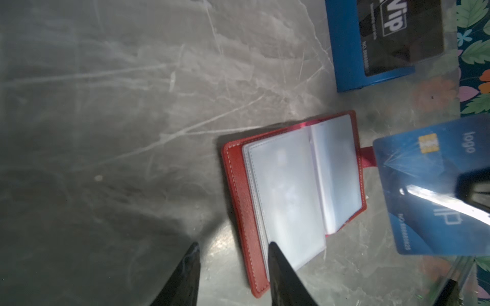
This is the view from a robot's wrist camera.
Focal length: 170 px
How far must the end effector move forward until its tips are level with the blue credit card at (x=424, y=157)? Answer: 5.1 cm ahead.
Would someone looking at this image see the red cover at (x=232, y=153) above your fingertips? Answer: Yes.
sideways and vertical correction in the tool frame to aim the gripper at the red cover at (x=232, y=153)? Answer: Shift 0.4 cm left and 3.8 cm up.
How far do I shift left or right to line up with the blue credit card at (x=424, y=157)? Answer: My estimate is 14.1 cm right.
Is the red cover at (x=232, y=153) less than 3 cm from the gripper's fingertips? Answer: no
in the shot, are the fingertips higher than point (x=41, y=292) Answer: Yes.
